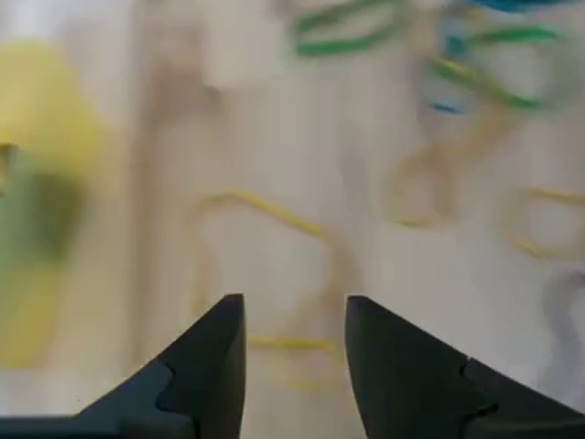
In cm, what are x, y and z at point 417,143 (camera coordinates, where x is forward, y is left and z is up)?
(26.0, -6.4, 3.9)

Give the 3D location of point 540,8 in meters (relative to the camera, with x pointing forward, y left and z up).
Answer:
(0.275, -0.133, 0.114)

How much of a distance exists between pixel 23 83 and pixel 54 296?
13.0 cm

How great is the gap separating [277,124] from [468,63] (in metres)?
0.108

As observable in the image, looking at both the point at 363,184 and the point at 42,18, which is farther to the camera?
the point at 42,18

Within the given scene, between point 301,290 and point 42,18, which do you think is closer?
point 301,290

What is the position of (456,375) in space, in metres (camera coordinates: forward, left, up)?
(0.070, -0.023, -0.022)

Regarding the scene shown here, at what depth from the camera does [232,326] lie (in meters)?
0.086

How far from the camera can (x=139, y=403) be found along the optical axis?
2.32 inches

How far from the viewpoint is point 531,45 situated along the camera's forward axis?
0.268 metres

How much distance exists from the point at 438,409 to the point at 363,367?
0.028 m

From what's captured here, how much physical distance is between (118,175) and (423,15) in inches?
8.10

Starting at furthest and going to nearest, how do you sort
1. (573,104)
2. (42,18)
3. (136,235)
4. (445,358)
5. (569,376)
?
(42,18) > (136,235) > (573,104) > (569,376) > (445,358)

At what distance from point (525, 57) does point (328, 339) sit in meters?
0.179

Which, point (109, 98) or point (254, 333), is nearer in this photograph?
point (254, 333)

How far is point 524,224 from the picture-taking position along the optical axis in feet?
0.762

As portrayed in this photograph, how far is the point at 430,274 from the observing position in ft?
0.762

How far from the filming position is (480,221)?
0.237m

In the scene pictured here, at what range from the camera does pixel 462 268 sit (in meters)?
0.231

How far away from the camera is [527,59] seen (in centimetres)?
26.5

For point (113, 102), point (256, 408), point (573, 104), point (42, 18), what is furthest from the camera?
point (42, 18)

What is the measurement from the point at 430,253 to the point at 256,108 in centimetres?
13.3

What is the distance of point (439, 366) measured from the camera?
73 millimetres
